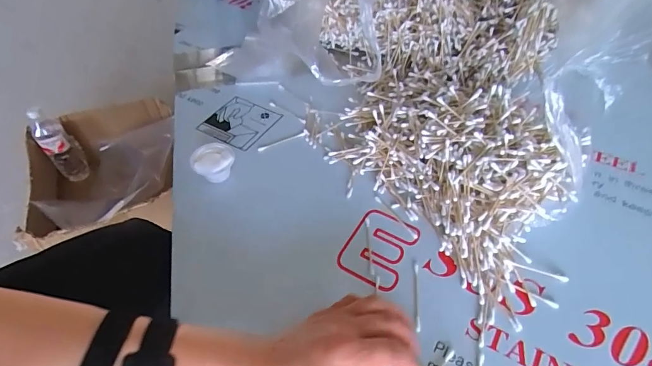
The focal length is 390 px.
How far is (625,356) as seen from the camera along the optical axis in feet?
1.180

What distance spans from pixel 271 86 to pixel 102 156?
2.349ft

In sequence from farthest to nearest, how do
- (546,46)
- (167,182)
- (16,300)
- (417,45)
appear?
(167,182), (417,45), (546,46), (16,300)

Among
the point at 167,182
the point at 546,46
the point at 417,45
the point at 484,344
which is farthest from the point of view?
the point at 167,182

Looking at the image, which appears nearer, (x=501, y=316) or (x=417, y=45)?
(x=501, y=316)

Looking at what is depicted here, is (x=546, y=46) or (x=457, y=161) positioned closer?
(x=457, y=161)

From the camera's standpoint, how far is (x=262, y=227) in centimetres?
55.8

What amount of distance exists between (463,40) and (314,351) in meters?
0.497

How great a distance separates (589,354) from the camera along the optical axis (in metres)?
0.362

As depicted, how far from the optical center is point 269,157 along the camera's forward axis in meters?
0.539

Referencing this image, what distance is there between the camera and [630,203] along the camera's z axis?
0.478 meters

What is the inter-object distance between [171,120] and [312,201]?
0.713m

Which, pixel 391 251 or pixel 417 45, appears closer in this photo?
pixel 391 251

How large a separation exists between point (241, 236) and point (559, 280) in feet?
1.308

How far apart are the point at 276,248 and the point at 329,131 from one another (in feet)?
0.606

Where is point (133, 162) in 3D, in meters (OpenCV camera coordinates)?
(-0.519, -0.054, 1.060)

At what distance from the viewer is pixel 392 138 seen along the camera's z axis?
477mm

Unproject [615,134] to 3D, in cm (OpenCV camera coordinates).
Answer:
(47.3, -7.9, 63.8)

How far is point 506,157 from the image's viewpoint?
426 millimetres

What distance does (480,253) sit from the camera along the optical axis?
1.369 ft

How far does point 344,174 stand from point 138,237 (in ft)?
0.849

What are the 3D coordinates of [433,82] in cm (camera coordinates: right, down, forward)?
(15.0, -14.2, 55.1)

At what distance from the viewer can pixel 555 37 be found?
53.1 cm
